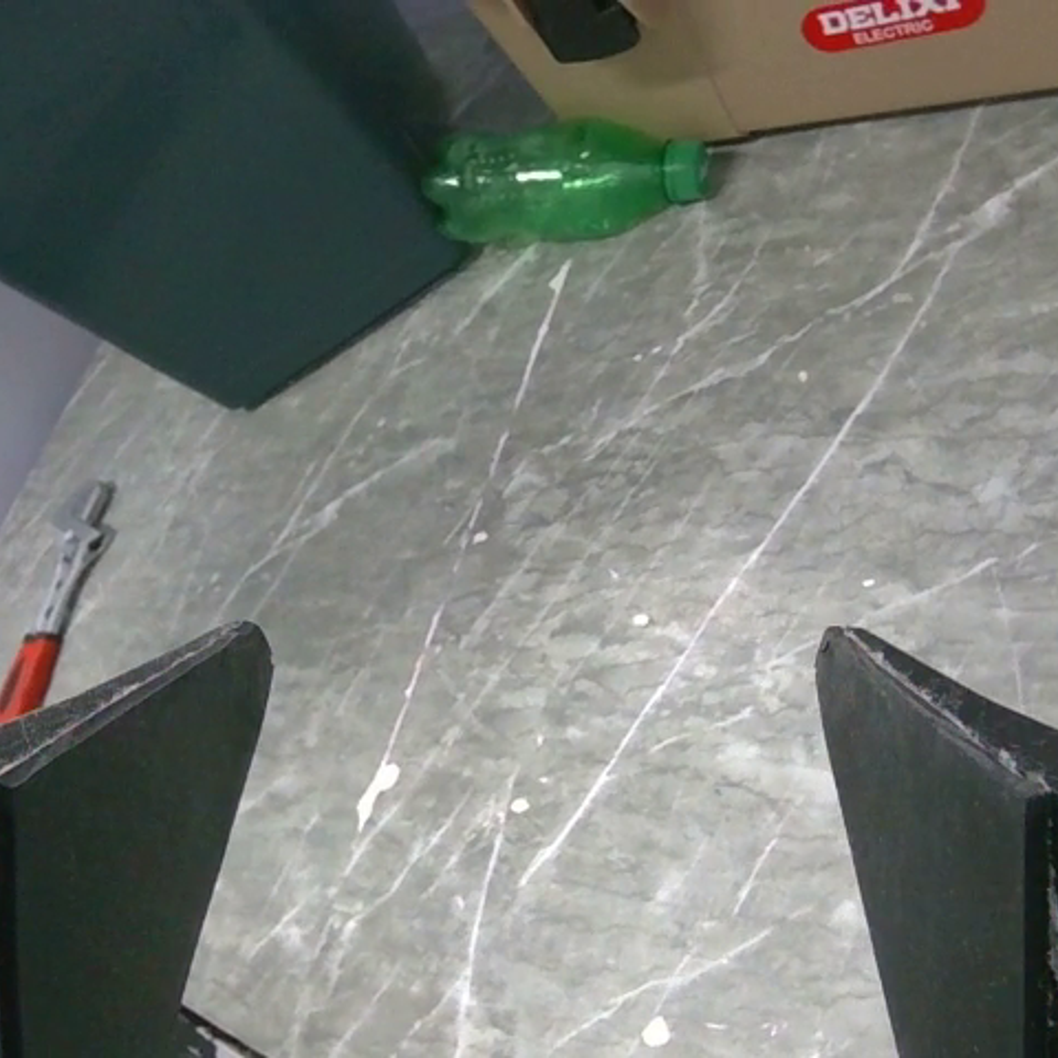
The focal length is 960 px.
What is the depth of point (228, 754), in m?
0.135
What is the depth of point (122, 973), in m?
0.104
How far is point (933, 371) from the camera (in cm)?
39.8
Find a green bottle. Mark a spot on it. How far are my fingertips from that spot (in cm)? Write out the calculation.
Where the fingertips would meet: pixel (542, 645), depth ≈ 14.9 cm
Green bottle: pixel (565, 181), depth ≈ 52.0 cm
Forward = object depth - fingertip depth = 52.0 - 14.9 = 37.1 cm
Right of the fingertips ≈ -0.2 cm
Down from the fingertips ≈ -20.5 cm
Total distance = √(forward² + right² + down²) = √(37.1² + (-0.2)² + (-20.5)²) = 42.4 cm
